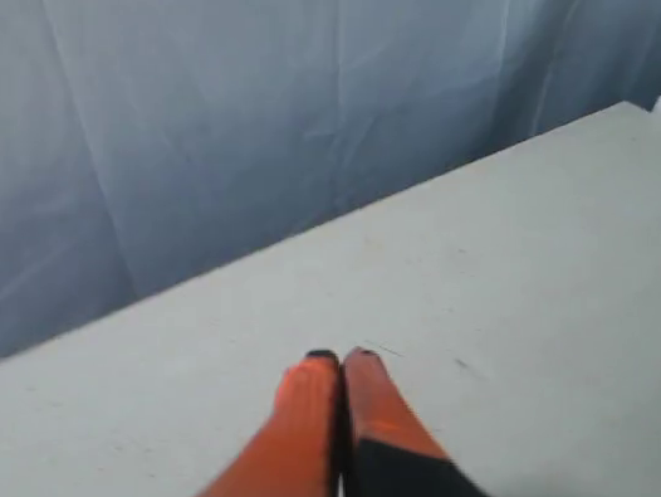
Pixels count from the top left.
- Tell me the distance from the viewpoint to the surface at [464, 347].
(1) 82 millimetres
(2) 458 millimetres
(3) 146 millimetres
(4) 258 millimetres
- (2) 458 millimetres
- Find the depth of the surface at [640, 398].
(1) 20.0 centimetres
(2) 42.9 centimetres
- (2) 42.9 centimetres
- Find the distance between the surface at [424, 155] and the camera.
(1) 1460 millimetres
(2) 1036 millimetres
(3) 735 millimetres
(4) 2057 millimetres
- (3) 735 millimetres
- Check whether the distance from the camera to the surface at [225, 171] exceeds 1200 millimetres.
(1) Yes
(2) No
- (2) No
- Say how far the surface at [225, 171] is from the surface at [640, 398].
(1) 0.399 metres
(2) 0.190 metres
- (1) 0.399 metres
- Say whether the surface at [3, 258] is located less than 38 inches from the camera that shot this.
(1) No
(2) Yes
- (2) Yes
